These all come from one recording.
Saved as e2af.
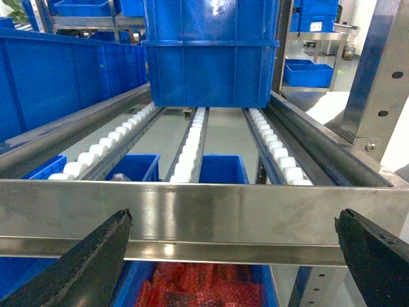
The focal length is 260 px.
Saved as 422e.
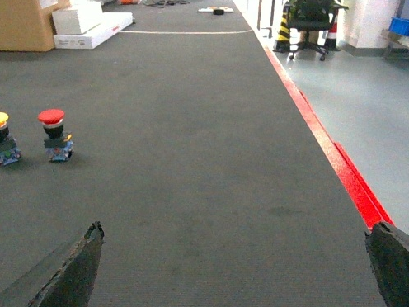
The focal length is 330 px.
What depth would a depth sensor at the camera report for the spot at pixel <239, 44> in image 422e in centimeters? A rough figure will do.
126 centimetres.

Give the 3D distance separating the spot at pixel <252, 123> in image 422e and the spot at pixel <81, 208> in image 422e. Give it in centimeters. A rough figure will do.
38 centimetres.

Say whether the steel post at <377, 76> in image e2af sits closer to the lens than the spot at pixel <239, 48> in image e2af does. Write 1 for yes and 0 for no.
1

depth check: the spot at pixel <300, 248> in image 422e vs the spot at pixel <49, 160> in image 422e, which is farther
The spot at pixel <49, 160> in image 422e.

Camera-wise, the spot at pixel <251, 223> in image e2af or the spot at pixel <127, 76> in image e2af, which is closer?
The spot at pixel <251, 223> in image e2af.

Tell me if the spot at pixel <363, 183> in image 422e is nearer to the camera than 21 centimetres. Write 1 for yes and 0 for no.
0

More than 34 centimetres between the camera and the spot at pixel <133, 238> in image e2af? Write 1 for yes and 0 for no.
0

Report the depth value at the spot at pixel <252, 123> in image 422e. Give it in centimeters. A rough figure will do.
67 centimetres.

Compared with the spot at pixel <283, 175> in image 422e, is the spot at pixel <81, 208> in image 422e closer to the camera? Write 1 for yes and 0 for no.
1

